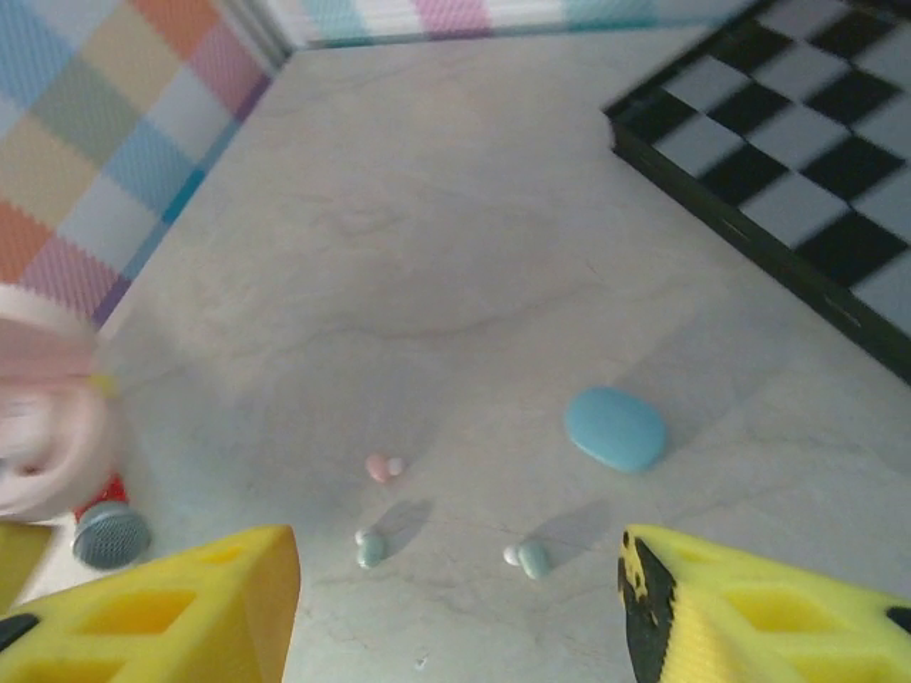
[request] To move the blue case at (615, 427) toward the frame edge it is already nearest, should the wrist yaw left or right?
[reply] Left
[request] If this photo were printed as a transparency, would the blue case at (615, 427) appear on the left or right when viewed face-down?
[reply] Left
